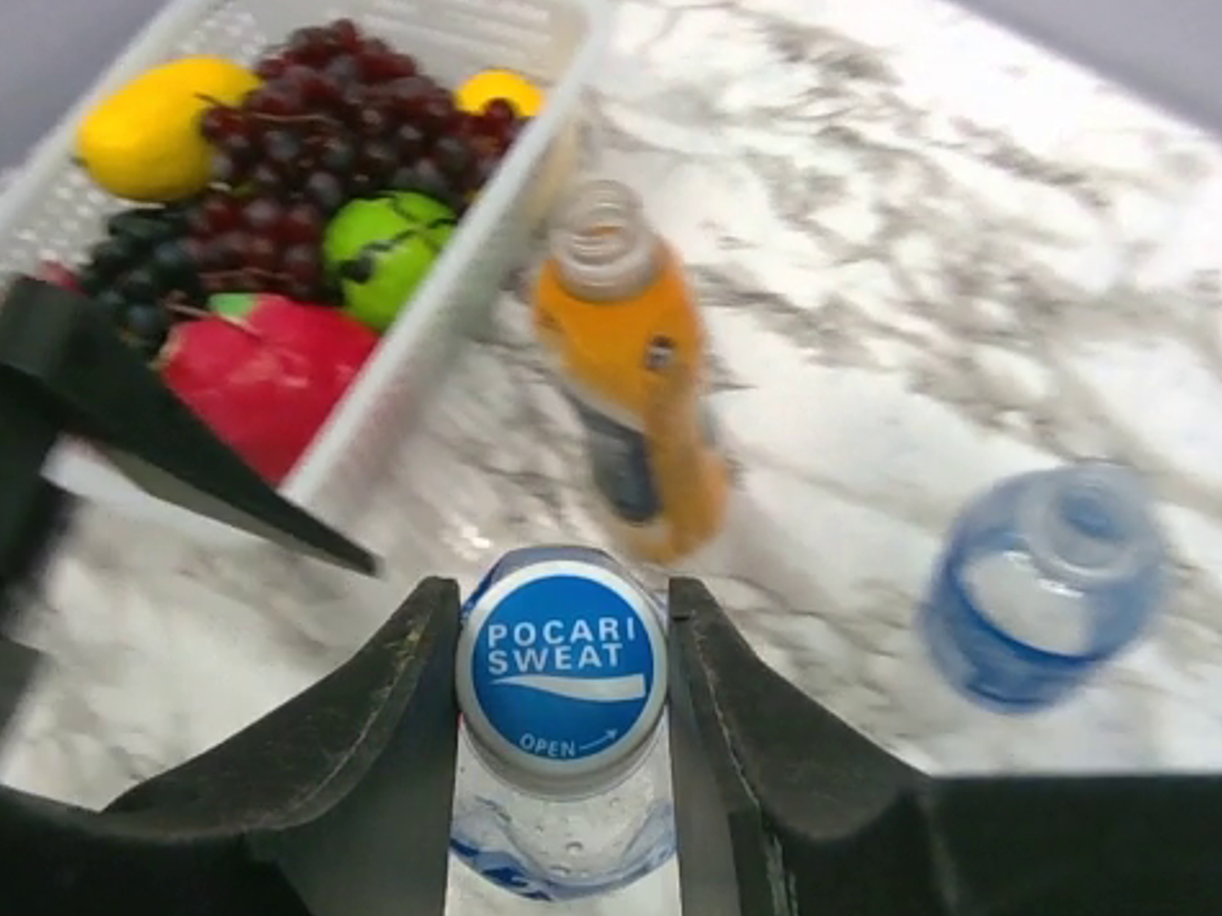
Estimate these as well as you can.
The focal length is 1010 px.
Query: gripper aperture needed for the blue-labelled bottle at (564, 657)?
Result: 2.6 cm.
